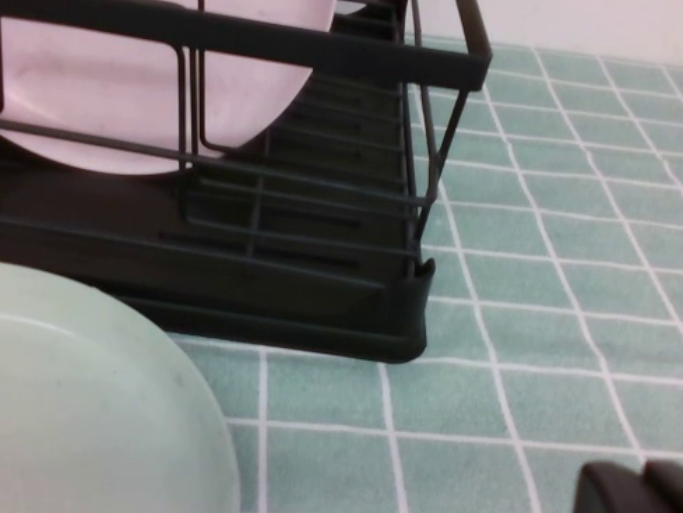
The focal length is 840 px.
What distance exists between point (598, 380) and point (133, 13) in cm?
24.4

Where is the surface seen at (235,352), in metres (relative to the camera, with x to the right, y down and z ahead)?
(-0.044, 0.040, 0.345)

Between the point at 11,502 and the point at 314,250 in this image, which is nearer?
the point at 11,502

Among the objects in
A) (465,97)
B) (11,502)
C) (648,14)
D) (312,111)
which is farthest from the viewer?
(648,14)

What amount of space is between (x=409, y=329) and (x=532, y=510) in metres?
0.087

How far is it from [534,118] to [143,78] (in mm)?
272

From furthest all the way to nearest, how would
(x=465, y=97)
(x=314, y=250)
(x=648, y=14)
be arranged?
(x=648, y=14) > (x=314, y=250) > (x=465, y=97)

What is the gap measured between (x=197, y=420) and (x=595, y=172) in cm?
31.6

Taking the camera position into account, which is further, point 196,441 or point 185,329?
point 185,329

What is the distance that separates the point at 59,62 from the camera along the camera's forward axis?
375 millimetres

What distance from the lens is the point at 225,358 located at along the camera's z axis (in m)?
0.341

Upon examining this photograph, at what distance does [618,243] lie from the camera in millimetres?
461

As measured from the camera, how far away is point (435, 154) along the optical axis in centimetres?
34.6

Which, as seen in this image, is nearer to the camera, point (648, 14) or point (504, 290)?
point (504, 290)

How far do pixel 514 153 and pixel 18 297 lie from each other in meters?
0.311

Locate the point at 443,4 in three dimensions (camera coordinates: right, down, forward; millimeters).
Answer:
(72, -179, 616)

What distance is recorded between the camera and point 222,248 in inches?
14.53

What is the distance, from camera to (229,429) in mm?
312

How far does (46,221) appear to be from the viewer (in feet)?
1.179

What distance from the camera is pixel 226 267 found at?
0.353m

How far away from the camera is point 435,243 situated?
43.2cm

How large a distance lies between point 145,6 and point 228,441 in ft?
0.480

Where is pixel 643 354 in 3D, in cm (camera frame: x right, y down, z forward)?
(13.7, 4.5, 39.4)
